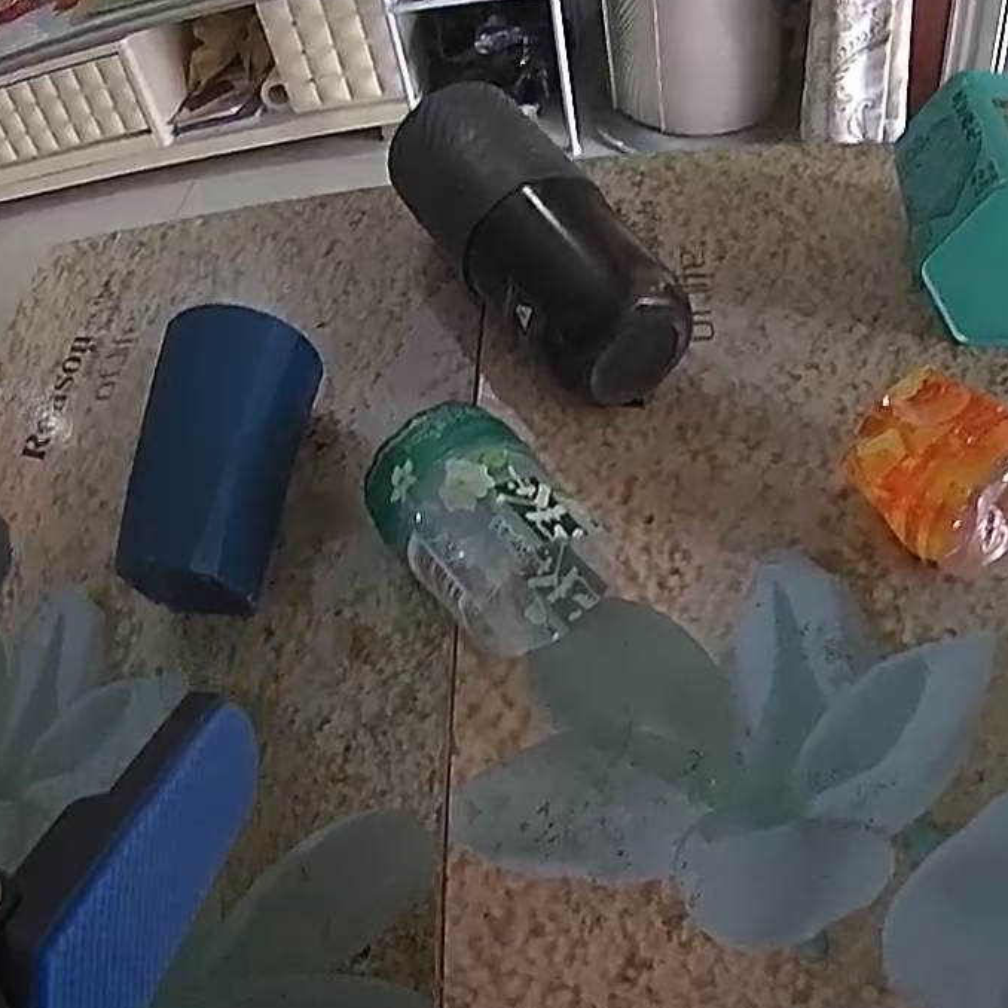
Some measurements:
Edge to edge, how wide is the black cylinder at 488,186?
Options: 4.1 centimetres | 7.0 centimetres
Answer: 7.0 centimetres
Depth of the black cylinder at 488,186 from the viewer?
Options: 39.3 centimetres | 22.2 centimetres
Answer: 39.3 centimetres
